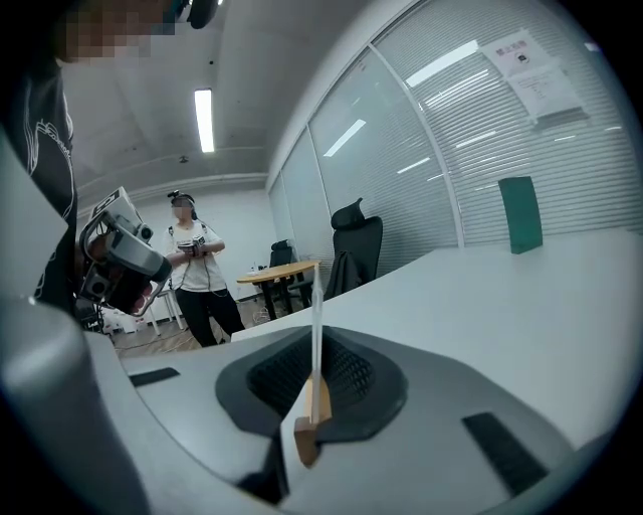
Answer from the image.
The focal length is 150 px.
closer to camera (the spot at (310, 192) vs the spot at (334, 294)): spot at (334, 294)
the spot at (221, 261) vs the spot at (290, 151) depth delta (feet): 3.7
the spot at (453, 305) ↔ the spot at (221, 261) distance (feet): 12.6
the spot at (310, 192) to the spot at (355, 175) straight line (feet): 2.5
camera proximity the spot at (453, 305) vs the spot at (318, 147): spot at (453, 305)
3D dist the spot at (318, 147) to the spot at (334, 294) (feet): 5.1
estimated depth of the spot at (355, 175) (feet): 3.8
